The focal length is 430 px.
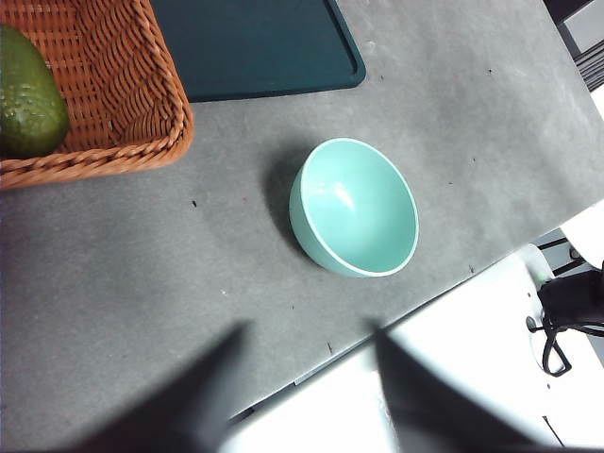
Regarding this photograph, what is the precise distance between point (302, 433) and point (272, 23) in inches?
15.20

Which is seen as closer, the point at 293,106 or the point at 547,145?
the point at 293,106

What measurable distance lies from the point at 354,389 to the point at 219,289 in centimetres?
13.9

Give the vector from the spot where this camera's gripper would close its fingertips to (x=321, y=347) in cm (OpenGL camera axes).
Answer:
(0.9, -6.9, -22.6)

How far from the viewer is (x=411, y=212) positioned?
386 millimetres

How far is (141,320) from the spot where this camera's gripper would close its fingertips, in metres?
0.197

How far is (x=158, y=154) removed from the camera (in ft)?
0.857

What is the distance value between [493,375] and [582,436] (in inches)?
6.30

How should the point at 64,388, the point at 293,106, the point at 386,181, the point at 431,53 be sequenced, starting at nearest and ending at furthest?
the point at 64,388 < the point at 386,181 < the point at 293,106 < the point at 431,53

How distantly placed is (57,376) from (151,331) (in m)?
0.057

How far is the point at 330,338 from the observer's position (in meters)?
0.357

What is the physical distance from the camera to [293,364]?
1.084ft

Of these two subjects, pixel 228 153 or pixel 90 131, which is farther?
pixel 228 153

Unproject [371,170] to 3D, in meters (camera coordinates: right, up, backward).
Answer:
(0.057, 0.052, -0.395)

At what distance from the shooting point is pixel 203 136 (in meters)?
0.354

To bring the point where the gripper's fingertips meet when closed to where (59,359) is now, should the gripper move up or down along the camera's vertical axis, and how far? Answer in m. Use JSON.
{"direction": "down", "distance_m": 0.048}

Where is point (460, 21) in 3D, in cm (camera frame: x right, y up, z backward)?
(23.8, 32.5, -68.0)

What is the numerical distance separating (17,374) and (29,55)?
179mm

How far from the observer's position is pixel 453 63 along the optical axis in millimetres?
624

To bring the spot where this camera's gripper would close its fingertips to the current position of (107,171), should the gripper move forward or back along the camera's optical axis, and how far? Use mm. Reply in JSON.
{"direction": "forward", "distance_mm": 120}

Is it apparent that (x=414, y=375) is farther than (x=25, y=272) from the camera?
No

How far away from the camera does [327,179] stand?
39.7cm

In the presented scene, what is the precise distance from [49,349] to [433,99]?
50.4 centimetres

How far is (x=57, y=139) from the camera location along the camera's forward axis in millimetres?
248

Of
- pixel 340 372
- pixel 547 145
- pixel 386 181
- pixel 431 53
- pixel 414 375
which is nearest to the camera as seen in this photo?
pixel 414 375

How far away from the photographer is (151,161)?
0.841ft

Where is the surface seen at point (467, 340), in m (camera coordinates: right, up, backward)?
(0.163, -0.117, -0.443)
